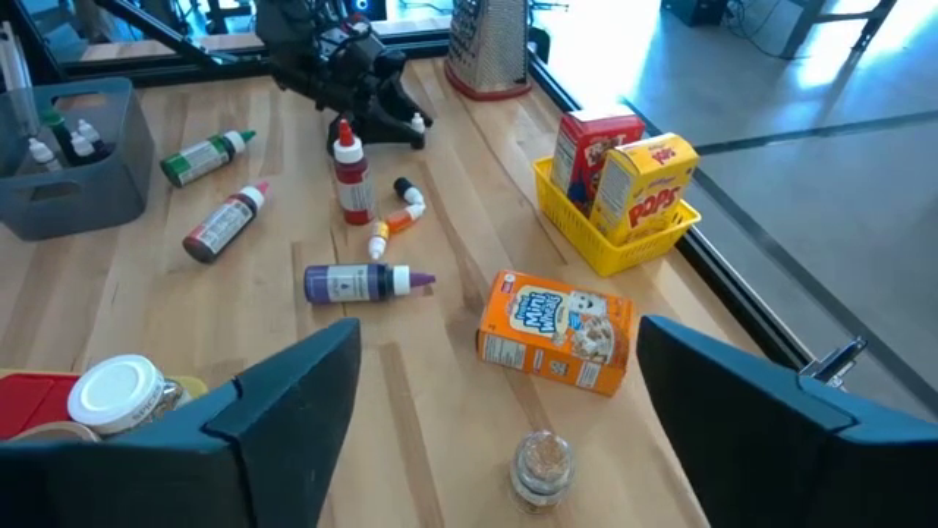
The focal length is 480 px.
Could you work out the 3D offset from the gripper's fingertips to the purple bottle? Three numbers please, in centimeters, along the camera axes: x right, y down, z forward.
(-12.2, 0.4, 32.6)
